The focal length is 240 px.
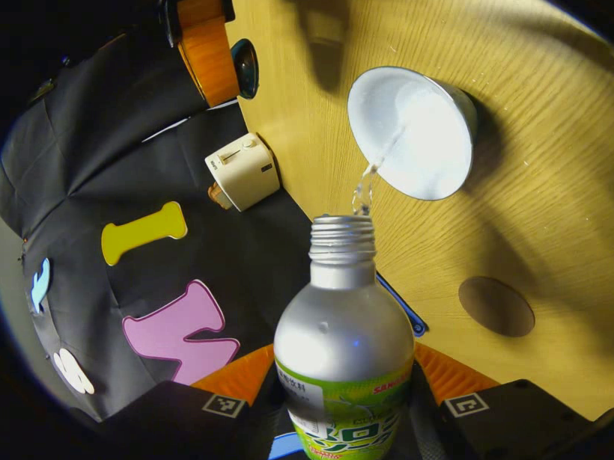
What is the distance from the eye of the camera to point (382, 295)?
0.302 ft

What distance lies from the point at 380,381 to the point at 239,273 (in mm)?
445

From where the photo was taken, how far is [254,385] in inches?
3.24

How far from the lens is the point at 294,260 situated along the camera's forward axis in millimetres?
512

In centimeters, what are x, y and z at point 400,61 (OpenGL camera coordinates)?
(5.4, 12.5, -10.9)

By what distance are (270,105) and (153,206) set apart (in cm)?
46.4

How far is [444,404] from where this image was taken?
52 millimetres

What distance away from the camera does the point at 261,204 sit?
1.982ft

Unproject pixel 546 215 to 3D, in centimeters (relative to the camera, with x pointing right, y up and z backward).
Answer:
(13.6, 1.2, -8.6)

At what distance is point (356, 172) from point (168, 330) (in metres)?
0.464

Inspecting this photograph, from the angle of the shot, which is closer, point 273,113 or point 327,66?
point 327,66

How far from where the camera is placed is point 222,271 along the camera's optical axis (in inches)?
18.90

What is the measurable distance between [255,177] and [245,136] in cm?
12.1

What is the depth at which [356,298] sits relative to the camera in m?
0.088

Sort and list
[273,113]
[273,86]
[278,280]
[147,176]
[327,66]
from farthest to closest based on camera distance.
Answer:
[147,176], [278,280], [273,113], [273,86], [327,66]

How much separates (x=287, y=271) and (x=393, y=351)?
1.400ft

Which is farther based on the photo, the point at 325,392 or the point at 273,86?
the point at 273,86

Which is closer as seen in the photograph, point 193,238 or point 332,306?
point 332,306

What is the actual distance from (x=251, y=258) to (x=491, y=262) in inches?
17.76

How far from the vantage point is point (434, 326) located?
1.035ft

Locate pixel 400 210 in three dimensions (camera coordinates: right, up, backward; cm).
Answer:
(9.6, 2.4, -23.5)

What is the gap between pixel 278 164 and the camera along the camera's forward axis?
1.749 feet

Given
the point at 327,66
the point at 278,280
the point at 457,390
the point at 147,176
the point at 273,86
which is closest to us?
the point at 457,390
